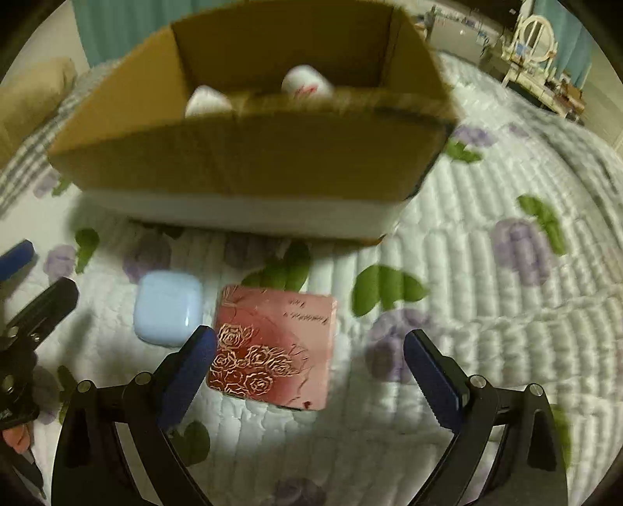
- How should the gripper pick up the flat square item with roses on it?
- Grip opposite edges gently
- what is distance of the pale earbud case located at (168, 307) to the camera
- 12.3 cm
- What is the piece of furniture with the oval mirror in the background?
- A vanity table
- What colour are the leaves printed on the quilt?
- The leaves on the quilt are green.
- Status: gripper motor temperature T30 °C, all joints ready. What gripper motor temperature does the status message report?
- T30 °C
